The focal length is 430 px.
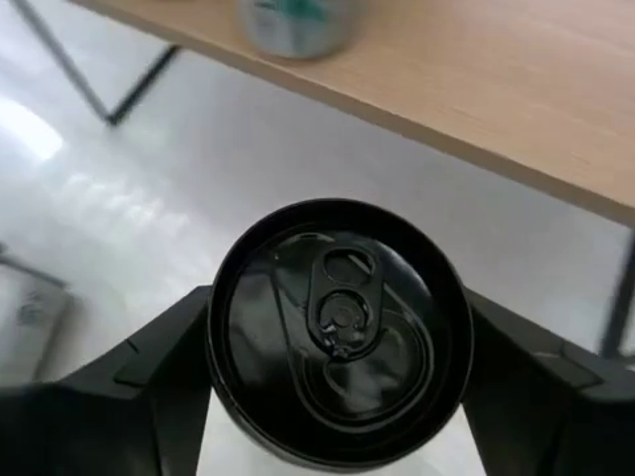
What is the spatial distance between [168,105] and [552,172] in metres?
0.318

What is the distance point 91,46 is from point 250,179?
0.231 meters

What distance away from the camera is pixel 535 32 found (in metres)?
0.182

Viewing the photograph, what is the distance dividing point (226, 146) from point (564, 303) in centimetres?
27.4

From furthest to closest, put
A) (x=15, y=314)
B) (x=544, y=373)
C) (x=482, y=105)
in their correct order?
1. (x=15, y=314)
2. (x=482, y=105)
3. (x=544, y=373)

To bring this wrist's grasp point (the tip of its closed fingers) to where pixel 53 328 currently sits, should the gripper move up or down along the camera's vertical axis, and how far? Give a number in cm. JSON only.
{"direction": "down", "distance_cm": 4.3}

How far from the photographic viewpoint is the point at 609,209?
15.9 centimetres

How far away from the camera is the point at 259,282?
0.283ft

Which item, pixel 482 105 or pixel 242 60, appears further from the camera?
pixel 242 60

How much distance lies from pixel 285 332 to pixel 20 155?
382mm

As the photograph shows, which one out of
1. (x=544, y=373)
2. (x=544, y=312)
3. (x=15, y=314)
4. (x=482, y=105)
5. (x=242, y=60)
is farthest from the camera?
(x=544, y=312)

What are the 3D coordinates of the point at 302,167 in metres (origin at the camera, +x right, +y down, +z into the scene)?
(-0.013, -0.056, 0.340)

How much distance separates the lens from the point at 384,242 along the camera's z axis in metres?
0.090

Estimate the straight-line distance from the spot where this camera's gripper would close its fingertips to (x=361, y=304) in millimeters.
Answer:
27

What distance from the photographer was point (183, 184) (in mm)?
338

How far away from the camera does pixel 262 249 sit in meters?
0.089

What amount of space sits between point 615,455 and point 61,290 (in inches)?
12.04

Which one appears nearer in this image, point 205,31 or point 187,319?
point 187,319

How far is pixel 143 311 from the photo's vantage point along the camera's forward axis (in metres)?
0.296

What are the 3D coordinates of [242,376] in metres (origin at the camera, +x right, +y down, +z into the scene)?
(-0.014, 0.026, 0.080)

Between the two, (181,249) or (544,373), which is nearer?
(544,373)

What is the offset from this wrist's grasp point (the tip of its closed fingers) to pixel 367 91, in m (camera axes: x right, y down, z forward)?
(0.015, -0.078, 0.065)

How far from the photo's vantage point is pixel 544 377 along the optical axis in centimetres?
6.4

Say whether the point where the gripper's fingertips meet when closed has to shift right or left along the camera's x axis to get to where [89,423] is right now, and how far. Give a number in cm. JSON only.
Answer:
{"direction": "left", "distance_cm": 2.8}

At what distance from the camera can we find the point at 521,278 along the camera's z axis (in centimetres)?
29.8

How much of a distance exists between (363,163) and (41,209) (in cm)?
26.2

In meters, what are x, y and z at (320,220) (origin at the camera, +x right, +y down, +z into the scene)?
(0.000, -0.004, 0.090)
